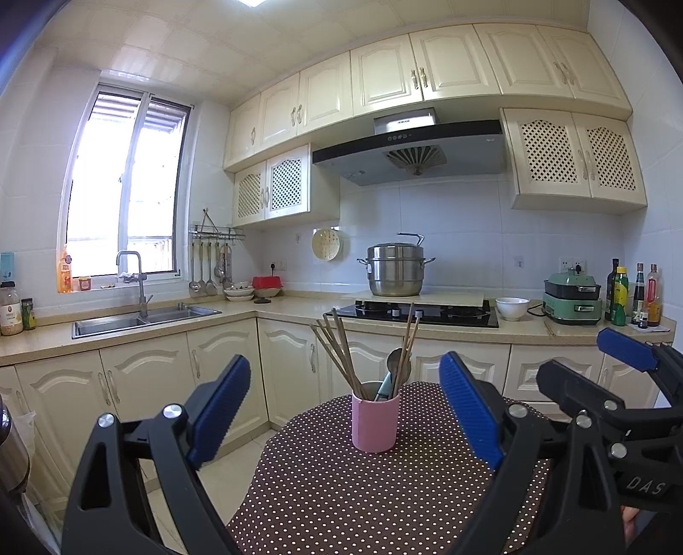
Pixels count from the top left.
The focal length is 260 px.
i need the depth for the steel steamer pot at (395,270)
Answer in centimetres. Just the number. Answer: 116.9
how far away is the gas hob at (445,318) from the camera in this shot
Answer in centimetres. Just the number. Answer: 101.6
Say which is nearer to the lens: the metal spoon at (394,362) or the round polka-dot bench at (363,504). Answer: round polka-dot bench
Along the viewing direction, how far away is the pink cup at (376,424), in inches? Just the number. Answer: 14.9
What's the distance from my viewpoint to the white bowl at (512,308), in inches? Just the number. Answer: 34.4
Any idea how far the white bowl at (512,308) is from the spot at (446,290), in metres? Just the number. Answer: 0.480
